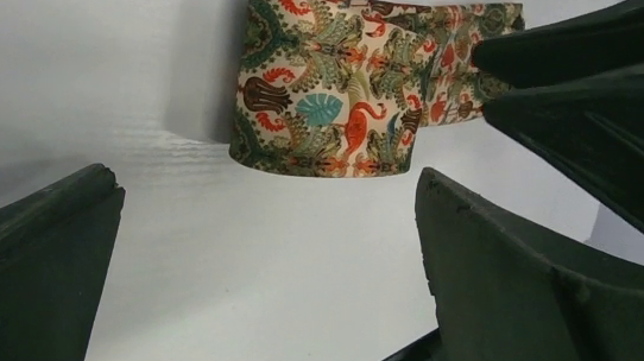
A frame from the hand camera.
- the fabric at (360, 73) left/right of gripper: Right.
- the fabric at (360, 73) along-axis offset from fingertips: 44 millimetres.
